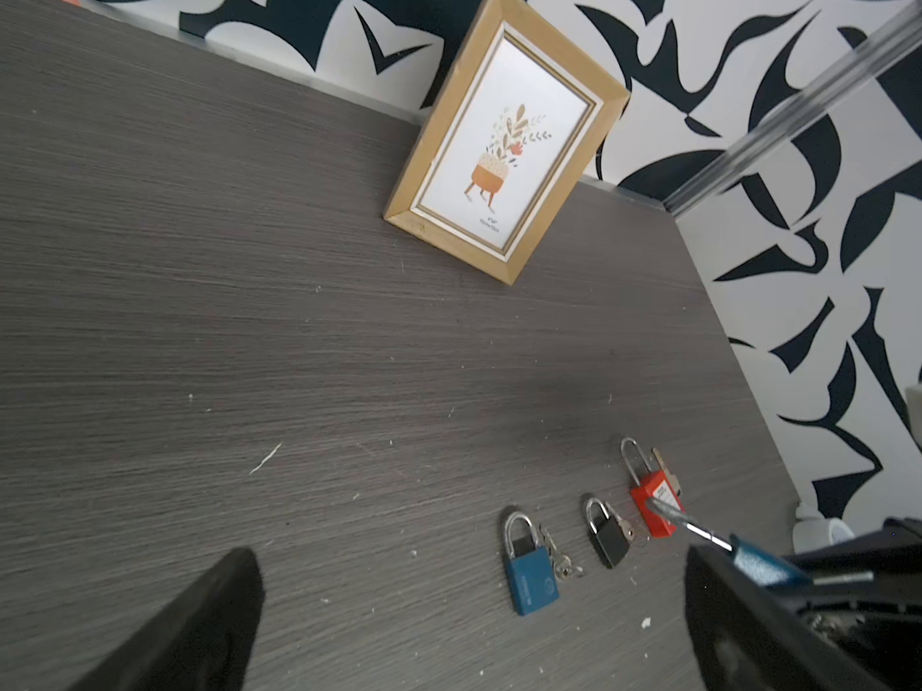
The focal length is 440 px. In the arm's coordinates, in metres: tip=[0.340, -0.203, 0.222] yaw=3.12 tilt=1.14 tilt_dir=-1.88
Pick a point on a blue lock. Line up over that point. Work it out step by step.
Blue lock: pixel (532, 580)
Going straight down, the gripper lands at: (269, 618)
Gap right in the image: about 0.175 m
Gap up in the image: about 0.023 m
Image right, in the arm's axes = (cos(yaw), sin(yaw)) = (cos(3.12), sin(3.12)) = (-1.000, 0.022)
Image up, in the arm's axes = (-sin(yaw), cos(yaw)) = (-0.022, -1.000)
Move = gap right * image right + gap up * image up = 0.175 * (-1.000, 0.022) + 0.023 * (-0.022, -1.000) = (-0.176, -0.019) m
New position = tip + move = (0.340, -0.203) + (-0.176, -0.019) = (0.164, -0.222) m
Distance to move = sqrt((-0.176)^2 + (-0.019)^2) = 0.177 m
Lined up to begin with (within 0.02 m)? 0.177 >= 0.02, so no
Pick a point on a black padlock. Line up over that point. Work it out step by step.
Black padlock: pixel (610, 543)
Going straight down, the gripper lands at: (269, 618)
Gap right in the image: about 0.265 m
Gap up in the image: about 0.053 m
Image right, in the arm's axes = (cos(yaw), sin(yaw)) = (cos(3.12), sin(3.12)) = (-1.000, 0.022)
Image up, in the arm's axes = (-sin(yaw), cos(yaw)) = (-0.022, -1.000)
Move = gap right * image right + gap up * image up = 0.265 * (-1.000, 0.022) + 0.053 * (-0.022, -1.000) = (-0.266, -0.047) m
New position = tip + move = (0.340, -0.203) + (-0.266, -0.047) = (0.074, -0.250) m
Distance to move = sqrt((-0.266)^2 + (-0.047)^2) = 0.270 m
Lined up to begin with (within 0.02 m)? 0.270 >= 0.02, so no
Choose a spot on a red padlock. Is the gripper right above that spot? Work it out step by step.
Red padlock: pixel (658, 478)
Going straight down, the gripper lands at: (269, 618)
Gap right in the image: about 0.333 m
Gap up in the image: about 0.111 m
Image right, in the arm's axes = (cos(yaw), sin(yaw)) = (cos(3.12), sin(3.12)) = (-1.000, 0.022)
Image up, in the arm's axes = (-sin(yaw), cos(yaw)) = (-0.022, -1.000)
Move = gap right * image right + gap up * image up = 0.333 * (-1.000, 0.022) + 0.111 * (-0.022, -1.000) = (-0.335, -0.104) m
New position = tip + move = (0.340, -0.203) + (-0.335, -0.104) = (0.005, -0.307) m
Distance to move = sqrt((-0.335)^2 + (-0.104)^2) = 0.351 m
Lined up (within 0.02 m)? 0.351 >= 0.02, so no
